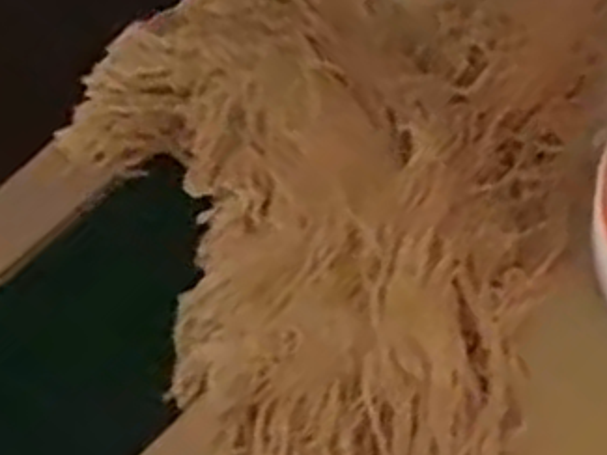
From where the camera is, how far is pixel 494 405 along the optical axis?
63.5cm

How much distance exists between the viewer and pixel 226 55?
0.726 meters

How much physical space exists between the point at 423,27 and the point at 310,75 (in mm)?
72

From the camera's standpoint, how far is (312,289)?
65.1 centimetres

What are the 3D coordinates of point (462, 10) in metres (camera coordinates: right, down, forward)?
(0.093, -0.129, 0.703)

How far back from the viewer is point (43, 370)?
2.478 feet

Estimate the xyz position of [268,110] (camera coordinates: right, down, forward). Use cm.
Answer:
(-1.9, -6.5, 67.8)

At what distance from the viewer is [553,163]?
67.8 centimetres

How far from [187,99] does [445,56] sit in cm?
15.3

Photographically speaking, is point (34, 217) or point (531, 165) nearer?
point (531, 165)

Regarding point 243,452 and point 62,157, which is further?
point 62,157

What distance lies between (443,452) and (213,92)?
246 millimetres

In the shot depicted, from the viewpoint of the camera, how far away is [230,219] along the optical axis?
67.4 centimetres

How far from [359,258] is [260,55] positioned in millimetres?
146

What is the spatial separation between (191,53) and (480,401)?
0.279m

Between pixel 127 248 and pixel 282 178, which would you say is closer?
pixel 282 178

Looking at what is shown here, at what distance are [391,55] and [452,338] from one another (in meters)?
0.166

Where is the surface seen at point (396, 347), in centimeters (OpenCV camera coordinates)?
(5.0, 6.4, 63.7)

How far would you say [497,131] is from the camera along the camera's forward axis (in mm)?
675

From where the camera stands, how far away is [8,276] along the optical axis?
2.484ft

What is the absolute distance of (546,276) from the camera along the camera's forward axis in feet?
2.166
